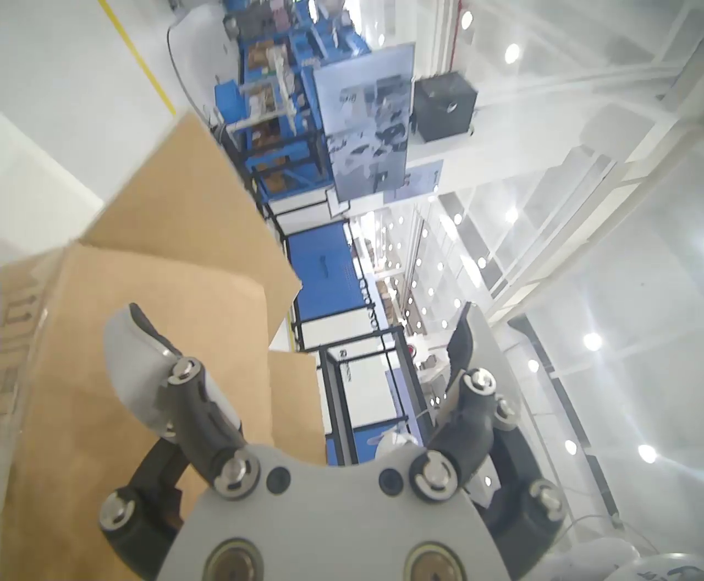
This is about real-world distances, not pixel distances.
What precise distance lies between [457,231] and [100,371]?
608.8 centimetres

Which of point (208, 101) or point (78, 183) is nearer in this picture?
point (78, 183)

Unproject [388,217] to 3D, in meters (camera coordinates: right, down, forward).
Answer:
(1.068, -1.606, 5.451)

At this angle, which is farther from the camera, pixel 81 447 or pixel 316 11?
pixel 316 11

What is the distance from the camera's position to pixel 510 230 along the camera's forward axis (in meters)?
4.900

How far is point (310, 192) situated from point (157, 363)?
141.13 inches

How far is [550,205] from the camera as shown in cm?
413.1

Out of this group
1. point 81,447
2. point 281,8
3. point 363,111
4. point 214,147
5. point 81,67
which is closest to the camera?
point 81,447

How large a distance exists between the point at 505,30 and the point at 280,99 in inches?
142.46

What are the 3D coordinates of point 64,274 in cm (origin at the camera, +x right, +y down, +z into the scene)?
(-14.8, -1.1, 13.4)

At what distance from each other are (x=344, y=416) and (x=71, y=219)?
1.184 meters

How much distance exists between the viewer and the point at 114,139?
3.939 feet

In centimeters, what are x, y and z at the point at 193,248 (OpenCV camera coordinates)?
(-12.6, -4.1, 22.9)

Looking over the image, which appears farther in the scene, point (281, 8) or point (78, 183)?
point (281, 8)

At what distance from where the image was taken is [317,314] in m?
3.453

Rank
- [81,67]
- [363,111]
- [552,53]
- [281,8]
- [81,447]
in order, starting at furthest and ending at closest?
1. [281,8]
2. [552,53]
3. [363,111]
4. [81,67]
5. [81,447]

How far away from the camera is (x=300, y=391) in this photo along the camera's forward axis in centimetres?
44.1

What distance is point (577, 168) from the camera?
12.072 ft

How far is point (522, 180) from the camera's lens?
427.4 centimetres

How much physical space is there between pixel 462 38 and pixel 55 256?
6.299 m

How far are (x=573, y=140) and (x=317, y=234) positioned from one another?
394.3 cm

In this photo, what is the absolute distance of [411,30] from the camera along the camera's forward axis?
4.404 m

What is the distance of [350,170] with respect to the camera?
2.698 m
